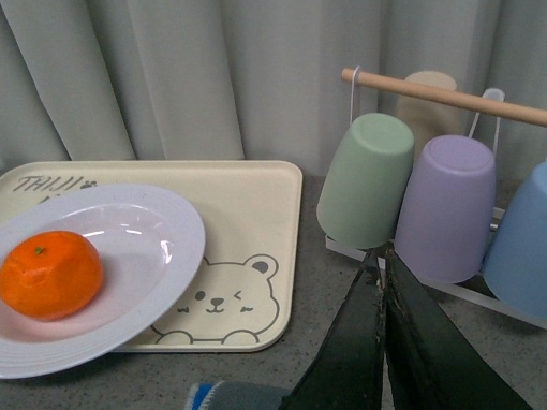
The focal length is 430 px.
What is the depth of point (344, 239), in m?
0.382
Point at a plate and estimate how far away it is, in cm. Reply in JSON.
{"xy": [147, 234], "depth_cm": 46.3}
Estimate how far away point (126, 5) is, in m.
0.459
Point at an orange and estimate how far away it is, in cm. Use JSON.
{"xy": [49, 277], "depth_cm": 34.7}
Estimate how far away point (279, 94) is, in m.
0.512
